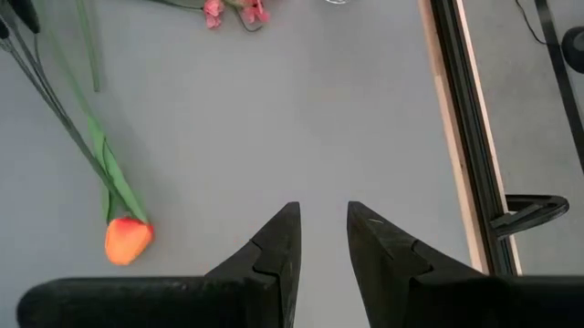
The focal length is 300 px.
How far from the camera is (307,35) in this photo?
1.105ft

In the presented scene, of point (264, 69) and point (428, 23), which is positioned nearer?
point (264, 69)

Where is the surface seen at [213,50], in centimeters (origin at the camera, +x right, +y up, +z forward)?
(-8.7, 12.4, 31.5)

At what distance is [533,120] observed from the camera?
4.986 ft

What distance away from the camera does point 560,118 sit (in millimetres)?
1551

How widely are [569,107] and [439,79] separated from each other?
1789mm

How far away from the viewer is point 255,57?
322 millimetres

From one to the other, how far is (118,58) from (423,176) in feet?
1.161

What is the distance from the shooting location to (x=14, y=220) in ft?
0.863

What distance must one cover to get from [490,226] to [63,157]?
0.457 metres

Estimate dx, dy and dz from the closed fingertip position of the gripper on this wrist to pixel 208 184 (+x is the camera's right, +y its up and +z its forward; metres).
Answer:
(-0.098, -0.001, 0.187)

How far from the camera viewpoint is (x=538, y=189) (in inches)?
57.77

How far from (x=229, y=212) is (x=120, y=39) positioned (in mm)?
210

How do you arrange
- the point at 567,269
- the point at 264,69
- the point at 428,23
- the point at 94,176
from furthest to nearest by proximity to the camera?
1. the point at 567,269
2. the point at 428,23
3. the point at 264,69
4. the point at 94,176

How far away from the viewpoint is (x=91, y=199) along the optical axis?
0.904 feet

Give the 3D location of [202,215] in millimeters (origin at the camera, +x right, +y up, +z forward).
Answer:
(-92, -50, 291)

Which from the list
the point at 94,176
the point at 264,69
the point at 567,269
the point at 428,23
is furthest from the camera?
the point at 567,269

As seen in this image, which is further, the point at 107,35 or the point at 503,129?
the point at 503,129

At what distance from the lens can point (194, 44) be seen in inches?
12.27

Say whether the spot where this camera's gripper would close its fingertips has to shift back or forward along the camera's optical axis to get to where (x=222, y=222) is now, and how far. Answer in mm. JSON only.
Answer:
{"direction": "forward", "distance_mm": 185}

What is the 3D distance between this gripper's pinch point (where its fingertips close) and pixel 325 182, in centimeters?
21.0

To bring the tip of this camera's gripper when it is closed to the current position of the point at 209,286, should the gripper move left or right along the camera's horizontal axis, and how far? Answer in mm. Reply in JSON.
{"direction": "left", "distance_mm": 21}

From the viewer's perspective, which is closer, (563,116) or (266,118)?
(266,118)

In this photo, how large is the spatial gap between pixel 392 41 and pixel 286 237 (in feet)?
1.151

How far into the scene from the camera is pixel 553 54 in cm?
160.2

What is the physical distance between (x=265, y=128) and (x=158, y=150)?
110mm

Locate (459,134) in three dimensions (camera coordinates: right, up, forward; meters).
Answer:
(0.200, 0.038, 0.356)
